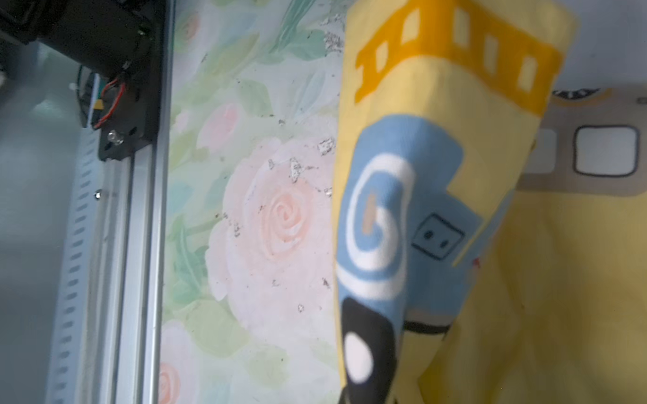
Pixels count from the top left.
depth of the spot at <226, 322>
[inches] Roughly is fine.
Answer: about 8 inches
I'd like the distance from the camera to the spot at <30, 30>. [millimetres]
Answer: about 274 millimetres
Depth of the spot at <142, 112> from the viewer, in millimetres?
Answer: about 302 millimetres
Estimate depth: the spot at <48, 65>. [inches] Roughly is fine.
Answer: about 19 inches
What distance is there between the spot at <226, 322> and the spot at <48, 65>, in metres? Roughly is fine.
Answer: about 0.47 metres
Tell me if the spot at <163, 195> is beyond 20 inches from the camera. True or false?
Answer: false
